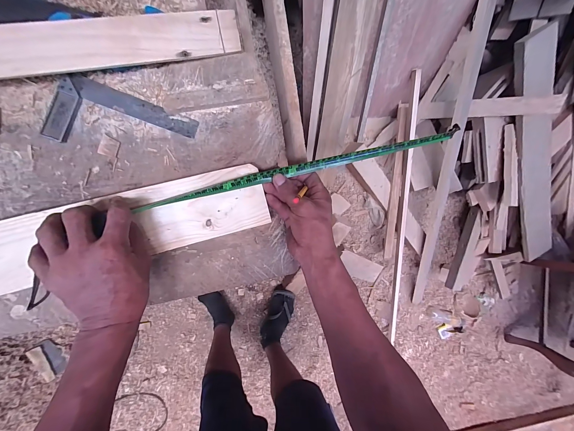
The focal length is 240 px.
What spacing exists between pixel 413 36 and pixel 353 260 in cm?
79.2

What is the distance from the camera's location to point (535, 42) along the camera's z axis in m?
0.717

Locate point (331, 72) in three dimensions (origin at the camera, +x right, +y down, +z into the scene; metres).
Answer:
(0.120, -0.386, 0.651)

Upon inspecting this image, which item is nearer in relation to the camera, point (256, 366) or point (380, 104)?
point (380, 104)

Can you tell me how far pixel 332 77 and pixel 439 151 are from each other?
1.852ft

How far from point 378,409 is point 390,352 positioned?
0.203 ft

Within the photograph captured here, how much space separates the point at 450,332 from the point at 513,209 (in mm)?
668

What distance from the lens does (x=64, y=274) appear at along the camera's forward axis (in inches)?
10.36

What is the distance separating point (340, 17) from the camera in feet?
1.879

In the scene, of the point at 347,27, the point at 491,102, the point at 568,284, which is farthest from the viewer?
the point at 568,284

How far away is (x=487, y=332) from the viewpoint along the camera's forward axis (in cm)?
127.3

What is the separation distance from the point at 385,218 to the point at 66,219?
3.154ft

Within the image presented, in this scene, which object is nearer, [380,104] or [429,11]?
[429,11]

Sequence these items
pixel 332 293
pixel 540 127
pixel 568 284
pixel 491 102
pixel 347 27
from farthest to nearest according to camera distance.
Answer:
pixel 568 284, pixel 540 127, pixel 491 102, pixel 347 27, pixel 332 293

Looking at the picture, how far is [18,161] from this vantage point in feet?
1.120

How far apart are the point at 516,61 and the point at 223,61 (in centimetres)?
94.8

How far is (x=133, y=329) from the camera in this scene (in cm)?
28.4

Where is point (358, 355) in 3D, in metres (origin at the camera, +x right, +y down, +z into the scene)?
(0.089, 0.174, 0.300)

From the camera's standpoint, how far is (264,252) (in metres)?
0.402

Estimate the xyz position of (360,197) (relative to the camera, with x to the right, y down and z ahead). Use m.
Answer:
(0.296, -0.071, 0.970)

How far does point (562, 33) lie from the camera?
830mm

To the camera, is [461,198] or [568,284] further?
[568,284]

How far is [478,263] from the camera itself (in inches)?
44.79
